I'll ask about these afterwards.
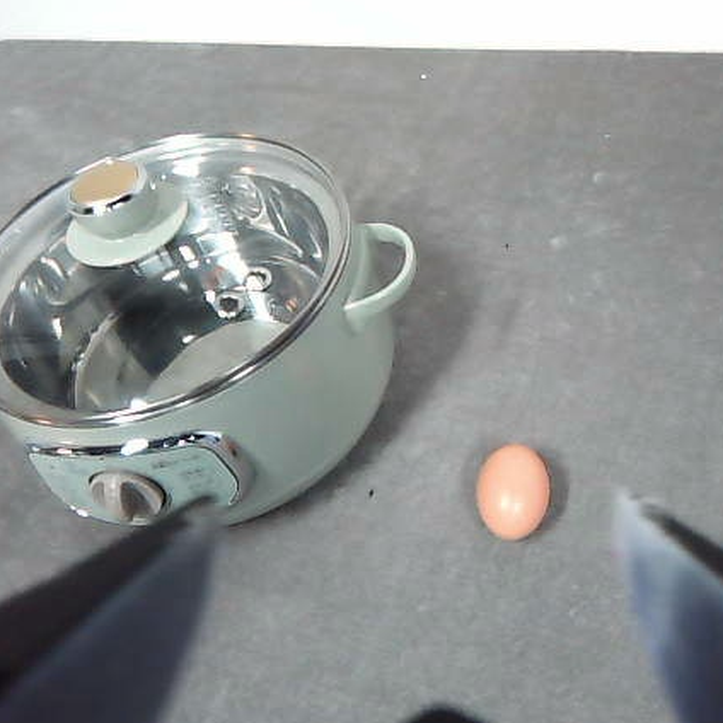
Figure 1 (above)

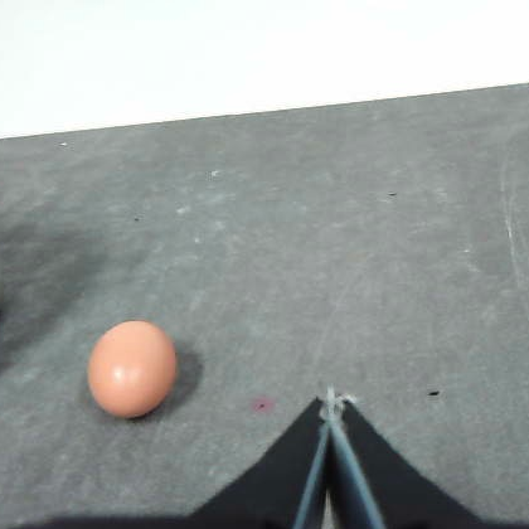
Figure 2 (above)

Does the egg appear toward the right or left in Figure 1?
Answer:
right
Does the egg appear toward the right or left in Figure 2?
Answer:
left
